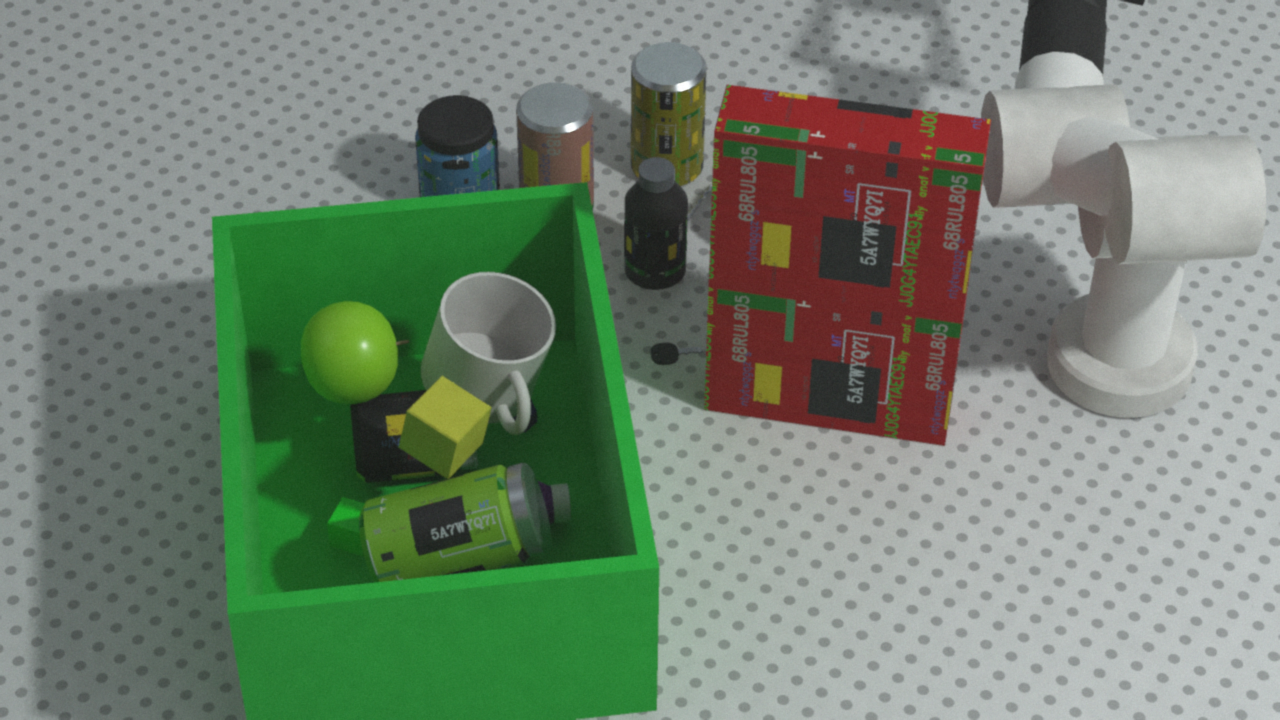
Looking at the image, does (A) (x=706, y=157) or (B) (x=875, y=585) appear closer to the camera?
(B) (x=875, y=585)

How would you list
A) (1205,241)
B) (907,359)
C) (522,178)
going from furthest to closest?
1. (522,178)
2. (907,359)
3. (1205,241)

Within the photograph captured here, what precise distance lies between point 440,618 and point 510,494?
13.9 centimetres

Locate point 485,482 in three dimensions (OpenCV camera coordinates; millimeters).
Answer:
(-115, 91, 1926)

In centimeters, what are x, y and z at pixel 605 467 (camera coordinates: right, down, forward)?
(-2.7, 8.4, 201.3)

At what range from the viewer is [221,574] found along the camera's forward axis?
2.018m

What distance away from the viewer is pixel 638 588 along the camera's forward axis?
71.71 inches

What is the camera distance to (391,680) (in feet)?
6.097

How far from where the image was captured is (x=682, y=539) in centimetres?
204.5

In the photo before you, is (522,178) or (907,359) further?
(522,178)

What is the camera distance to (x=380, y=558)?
75.77 inches

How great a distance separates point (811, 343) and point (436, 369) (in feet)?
0.979

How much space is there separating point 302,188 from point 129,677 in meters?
0.548

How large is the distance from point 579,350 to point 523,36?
0.439m

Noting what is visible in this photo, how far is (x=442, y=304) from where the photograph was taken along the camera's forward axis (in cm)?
200.5

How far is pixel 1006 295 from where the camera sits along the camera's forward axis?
223.4 centimetres

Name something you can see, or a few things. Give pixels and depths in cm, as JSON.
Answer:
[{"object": "key", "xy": [670, 353], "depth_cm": 218.0}, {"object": "mug", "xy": [491, 343], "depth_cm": 208.9}]

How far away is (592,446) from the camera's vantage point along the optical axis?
2108 millimetres
